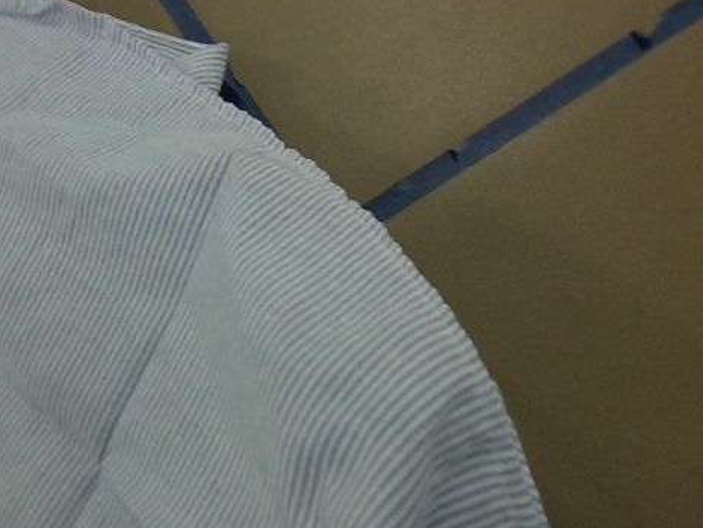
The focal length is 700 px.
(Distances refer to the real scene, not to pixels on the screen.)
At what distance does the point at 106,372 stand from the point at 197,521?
0.180ft

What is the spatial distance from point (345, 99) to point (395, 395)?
14.1cm

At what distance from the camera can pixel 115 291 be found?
0.22 m

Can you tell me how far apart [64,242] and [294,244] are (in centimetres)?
8.8

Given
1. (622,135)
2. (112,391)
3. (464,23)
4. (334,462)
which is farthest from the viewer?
(464,23)

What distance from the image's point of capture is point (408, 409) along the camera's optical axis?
0.509 feet

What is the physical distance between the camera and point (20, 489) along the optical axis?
21.6 centimetres

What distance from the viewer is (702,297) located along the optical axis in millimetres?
214

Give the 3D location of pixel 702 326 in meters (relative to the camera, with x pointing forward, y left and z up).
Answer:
(0.211, -0.103, -0.018)

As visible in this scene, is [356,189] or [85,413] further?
[356,189]

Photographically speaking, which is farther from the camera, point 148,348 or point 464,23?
point 464,23

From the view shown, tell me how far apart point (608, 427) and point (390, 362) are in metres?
0.08

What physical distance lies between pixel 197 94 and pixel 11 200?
7.3 centimetres

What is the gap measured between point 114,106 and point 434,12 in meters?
0.12

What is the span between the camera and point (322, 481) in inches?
6.28

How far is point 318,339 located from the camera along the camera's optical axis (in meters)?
0.17

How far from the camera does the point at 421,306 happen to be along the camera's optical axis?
16.8cm

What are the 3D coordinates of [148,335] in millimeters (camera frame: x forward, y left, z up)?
(213, 63, -22)

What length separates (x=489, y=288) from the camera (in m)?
0.23

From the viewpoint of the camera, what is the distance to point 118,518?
204mm

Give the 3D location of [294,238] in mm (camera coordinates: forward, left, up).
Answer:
(186, 15, 7)

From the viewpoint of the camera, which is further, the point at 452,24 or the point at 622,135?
the point at 452,24

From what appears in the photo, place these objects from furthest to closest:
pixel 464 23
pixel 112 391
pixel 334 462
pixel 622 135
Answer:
1. pixel 464 23
2. pixel 622 135
3. pixel 112 391
4. pixel 334 462
